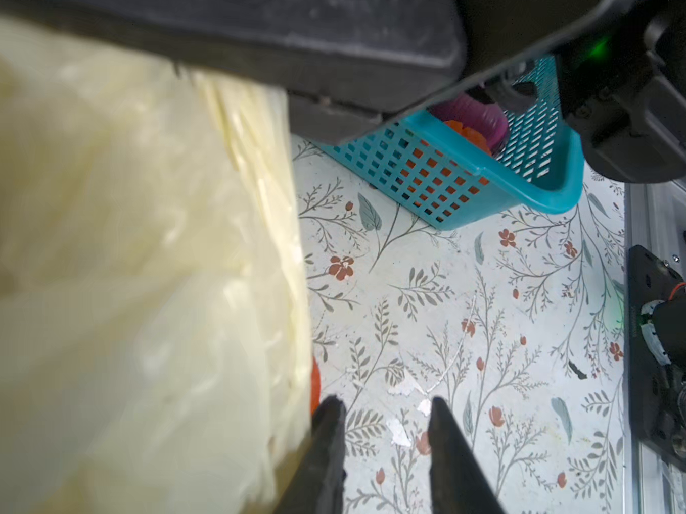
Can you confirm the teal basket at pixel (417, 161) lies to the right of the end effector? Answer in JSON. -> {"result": true}
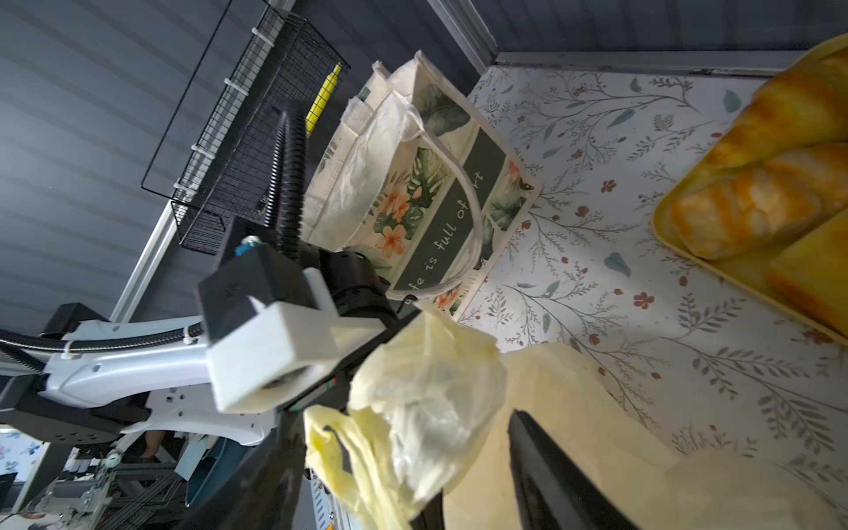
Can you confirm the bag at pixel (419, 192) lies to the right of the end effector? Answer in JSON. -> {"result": true}
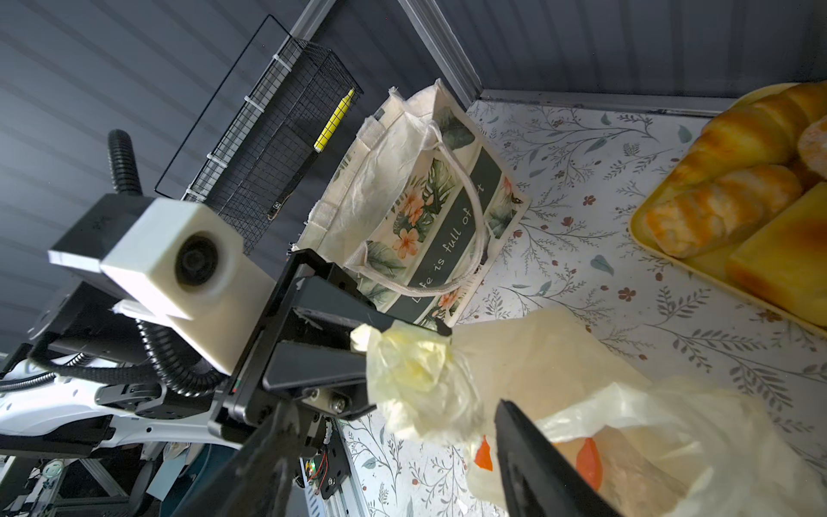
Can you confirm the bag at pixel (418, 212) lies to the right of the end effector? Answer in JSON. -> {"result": true}
